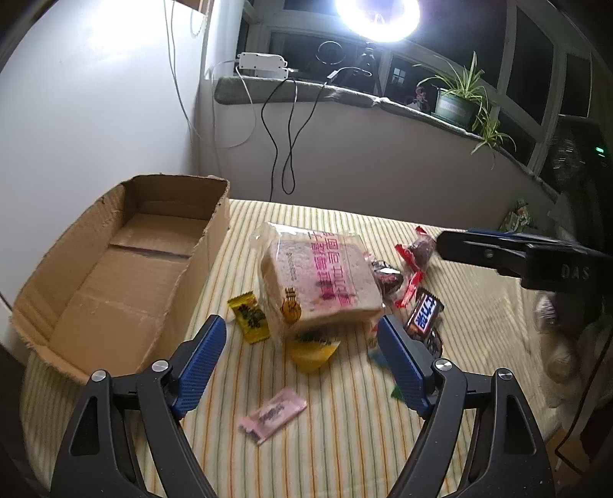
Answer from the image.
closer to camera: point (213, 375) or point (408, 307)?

point (213, 375)

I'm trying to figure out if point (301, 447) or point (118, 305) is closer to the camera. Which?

point (301, 447)

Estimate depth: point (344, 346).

approx. 0.201m

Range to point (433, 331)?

approx. 0.204m

